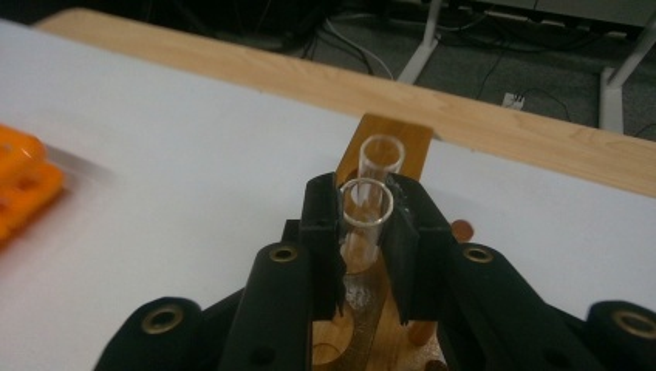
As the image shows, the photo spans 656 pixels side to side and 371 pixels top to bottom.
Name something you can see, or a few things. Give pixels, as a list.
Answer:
- clear glass test tube [361, 224]

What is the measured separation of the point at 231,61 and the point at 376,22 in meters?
1.572

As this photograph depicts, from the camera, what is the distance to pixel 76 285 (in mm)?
203

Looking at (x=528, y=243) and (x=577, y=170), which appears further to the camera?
(x=577, y=170)

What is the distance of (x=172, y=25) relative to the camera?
53.76 inches

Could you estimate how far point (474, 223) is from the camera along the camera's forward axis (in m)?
0.228

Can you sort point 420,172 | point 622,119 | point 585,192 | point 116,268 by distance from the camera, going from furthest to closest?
point 622,119 → point 585,192 → point 116,268 → point 420,172

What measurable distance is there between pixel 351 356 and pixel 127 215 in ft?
0.701

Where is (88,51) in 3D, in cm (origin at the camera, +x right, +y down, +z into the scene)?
(-27.4, -15.3, 38.4)

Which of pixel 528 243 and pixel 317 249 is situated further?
pixel 528 243

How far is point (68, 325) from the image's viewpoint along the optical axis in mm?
188

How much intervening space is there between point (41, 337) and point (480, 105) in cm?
38.7

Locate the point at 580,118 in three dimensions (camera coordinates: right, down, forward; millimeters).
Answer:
(958, -252, 1261)

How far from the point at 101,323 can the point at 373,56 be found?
5.108 feet

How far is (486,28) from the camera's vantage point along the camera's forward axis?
1.695 meters

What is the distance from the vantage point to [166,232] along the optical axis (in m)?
0.226

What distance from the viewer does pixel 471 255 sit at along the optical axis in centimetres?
7.0

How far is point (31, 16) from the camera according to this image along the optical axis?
962 millimetres
